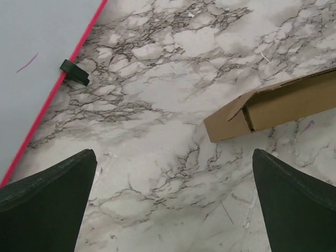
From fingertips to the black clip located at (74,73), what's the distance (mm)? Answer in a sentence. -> It's 209 millimeters.
